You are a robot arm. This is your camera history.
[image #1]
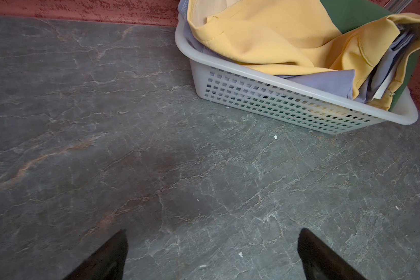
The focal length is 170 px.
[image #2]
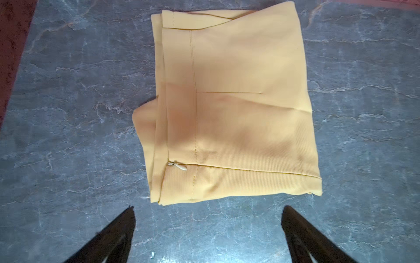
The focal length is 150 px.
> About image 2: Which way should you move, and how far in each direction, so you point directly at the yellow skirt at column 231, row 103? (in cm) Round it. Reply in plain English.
Correction is 3 cm right and 3 cm up.
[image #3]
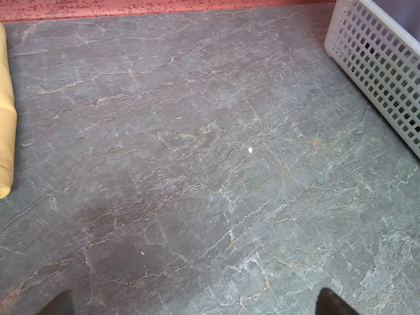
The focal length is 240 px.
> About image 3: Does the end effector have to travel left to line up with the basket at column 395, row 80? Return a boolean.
False
